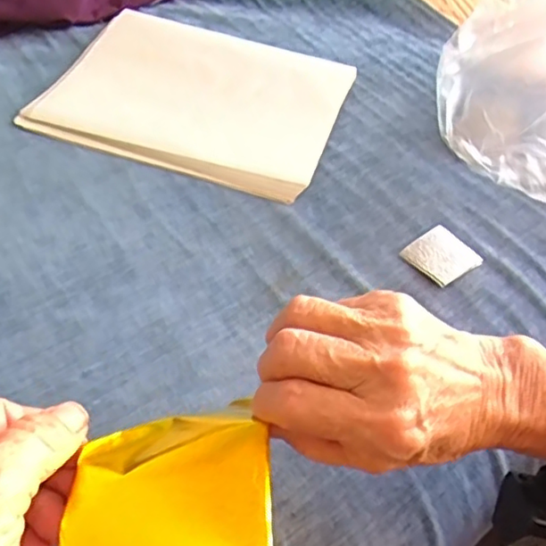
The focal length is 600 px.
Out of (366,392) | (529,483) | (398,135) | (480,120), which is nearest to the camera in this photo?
(366,392)

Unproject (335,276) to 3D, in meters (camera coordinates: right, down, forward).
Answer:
(0.045, 0.002, 0.426)

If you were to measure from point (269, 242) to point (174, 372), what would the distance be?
127 mm

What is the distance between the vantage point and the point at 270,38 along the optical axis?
0.622 metres

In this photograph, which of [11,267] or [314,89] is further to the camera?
[314,89]

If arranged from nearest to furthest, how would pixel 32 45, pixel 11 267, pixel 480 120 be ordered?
pixel 11 267 < pixel 480 120 < pixel 32 45

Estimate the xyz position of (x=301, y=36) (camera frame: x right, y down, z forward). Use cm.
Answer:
(3.0, -25.1, 63.2)

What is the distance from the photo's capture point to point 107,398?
0.359 metres

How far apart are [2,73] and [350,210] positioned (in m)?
0.354

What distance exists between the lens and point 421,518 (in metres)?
0.334

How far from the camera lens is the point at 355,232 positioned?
17.87 inches

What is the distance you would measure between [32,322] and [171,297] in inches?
3.51

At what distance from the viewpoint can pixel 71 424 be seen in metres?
0.248

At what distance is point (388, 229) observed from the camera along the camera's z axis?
1.493ft

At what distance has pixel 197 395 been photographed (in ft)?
1.185

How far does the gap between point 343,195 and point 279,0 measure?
0.308 m

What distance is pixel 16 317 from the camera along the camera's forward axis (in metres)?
0.391

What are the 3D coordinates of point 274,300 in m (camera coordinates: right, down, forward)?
(0.001, 0.019, 0.414)

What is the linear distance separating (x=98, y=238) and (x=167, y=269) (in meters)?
0.057

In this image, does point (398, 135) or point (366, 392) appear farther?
point (398, 135)

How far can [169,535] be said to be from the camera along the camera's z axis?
9.05 inches

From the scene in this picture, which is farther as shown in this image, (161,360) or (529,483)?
(161,360)

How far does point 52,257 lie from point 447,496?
11.80 inches
